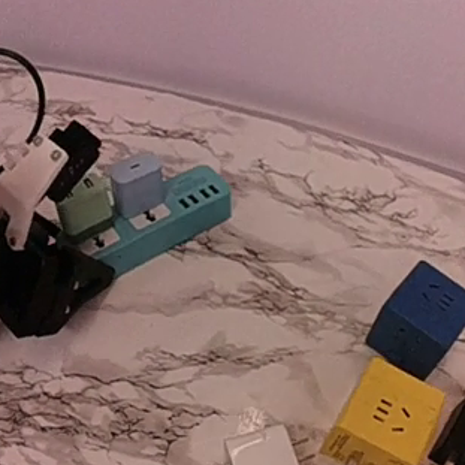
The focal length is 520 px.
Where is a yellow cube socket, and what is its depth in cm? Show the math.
Pixel: (383, 431)
Edge pixels: (347, 404), (427, 448)
Size in the image = sqrt((427 - 347)**2 + (448 - 404)**2) = 91 px
Real size ~ 5.9 cm
Distance from the camera = focal length * real size / size in the image = 520 * 5.9 / 91 = 33.7 cm
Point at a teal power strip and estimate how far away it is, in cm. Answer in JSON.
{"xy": [198, 204], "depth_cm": 43.6}
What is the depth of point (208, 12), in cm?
51.0
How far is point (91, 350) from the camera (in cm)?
37.8
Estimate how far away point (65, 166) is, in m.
0.316
